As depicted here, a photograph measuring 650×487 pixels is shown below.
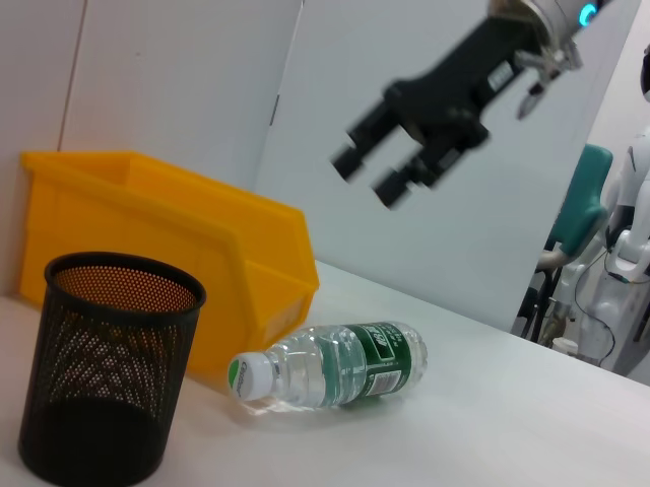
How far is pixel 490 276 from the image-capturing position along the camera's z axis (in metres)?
0.815

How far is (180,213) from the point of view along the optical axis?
1.426ft

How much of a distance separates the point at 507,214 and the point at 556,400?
0.854 feet

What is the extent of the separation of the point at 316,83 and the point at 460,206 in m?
0.254

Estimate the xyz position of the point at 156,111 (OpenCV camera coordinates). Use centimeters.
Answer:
(-15.8, -13.3, 60.9)

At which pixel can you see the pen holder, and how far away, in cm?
[108, 375], 31.1 cm

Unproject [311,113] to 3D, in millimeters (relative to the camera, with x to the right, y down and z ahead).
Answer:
(-9, -183, 847)

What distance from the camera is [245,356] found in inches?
16.52

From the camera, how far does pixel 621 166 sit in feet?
6.849

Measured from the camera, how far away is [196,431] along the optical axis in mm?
402

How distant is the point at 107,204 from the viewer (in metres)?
0.456

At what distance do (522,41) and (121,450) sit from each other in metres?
0.376

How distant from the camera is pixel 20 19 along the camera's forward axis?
0.424 metres

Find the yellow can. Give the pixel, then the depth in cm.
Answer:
[173, 233], 44.1 cm

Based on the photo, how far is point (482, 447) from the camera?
0.488m

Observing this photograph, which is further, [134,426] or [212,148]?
[212,148]

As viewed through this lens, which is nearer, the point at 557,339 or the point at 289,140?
the point at 289,140

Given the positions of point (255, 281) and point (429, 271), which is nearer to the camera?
point (255, 281)

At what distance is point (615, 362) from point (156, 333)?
1.855 metres
